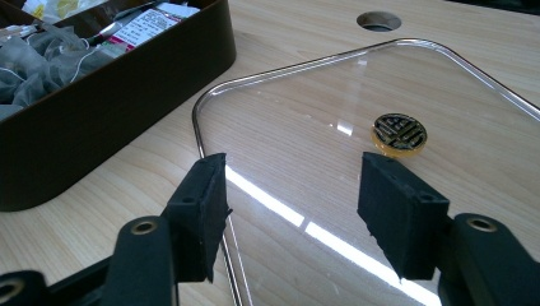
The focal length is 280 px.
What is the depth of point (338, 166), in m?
0.195
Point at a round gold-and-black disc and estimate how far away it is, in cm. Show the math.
Position in the image: (397, 131)
Opposite edges: (372, 135), (427, 135)
Size in the image = 427 - 372 = 55 px
Actual size: about 3.3 cm
Distance = focal length * actual size / size in the image = 280 * 3.3 / 55 = 16.8 cm
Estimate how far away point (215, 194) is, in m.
0.079
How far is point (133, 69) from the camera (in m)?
0.196
